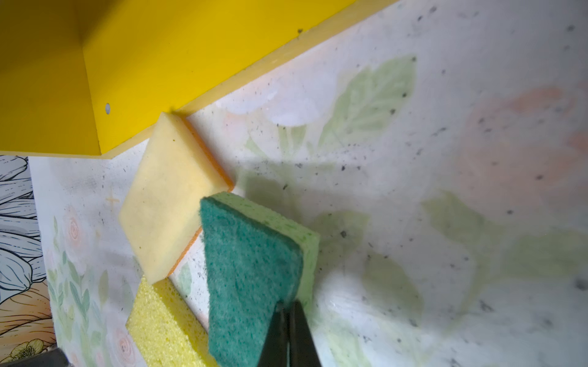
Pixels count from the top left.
farther from camera: point 79,127 than point 448,15?
=> Yes.
Camera-to-point 196,231 range in mm? Leave out the unit.
=> 154
Kindly provide the distance between point 448,15 and point 515,305. [mm] Leave out the unit.
=> 113
Distance, point 321,33 to point 79,127 in mm? Leave out the unit.
=> 245
Tell me the distance between point 525,320 and point 196,231. [mm] Leave out the unit.
=> 180
